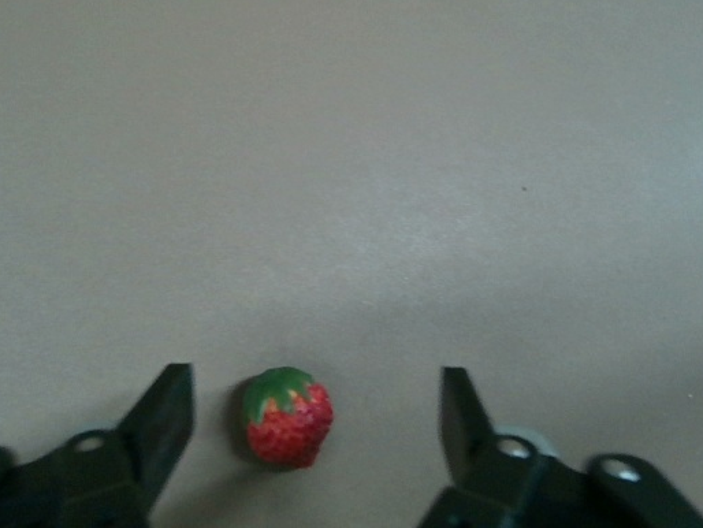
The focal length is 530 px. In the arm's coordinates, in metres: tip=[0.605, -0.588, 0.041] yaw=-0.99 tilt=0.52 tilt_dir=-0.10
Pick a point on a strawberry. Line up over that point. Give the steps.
Strawberry: pixel (286, 405)
Where the gripper would land: (304, 403)
Gap right in the picture: about -0.006 m
Gap up in the picture: about 0.000 m
Picture right, in the arm's axes = (cos(yaw), sin(yaw)) = (cos(-0.99), sin(-0.99)) = (0.549, -0.836)
Picture up, in the arm's axes = (-sin(yaw), cos(yaw)) = (0.836, 0.549)
Move = gap right * picture right + gap up * picture up = -0.006 * (0.549, -0.836) + 0.000 * (0.836, 0.549) = (-0.003, 0.005) m
Goal = tip + move = (0.605, -0.588) + (-0.003, 0.005) = (0.602, -0.583) m
Length of the move = sqrt((-0.003)^2 + 0.005^2) = 0.006 m
Lined up before the move (within 0.02 m)? 0.006 < 0.02, so yes
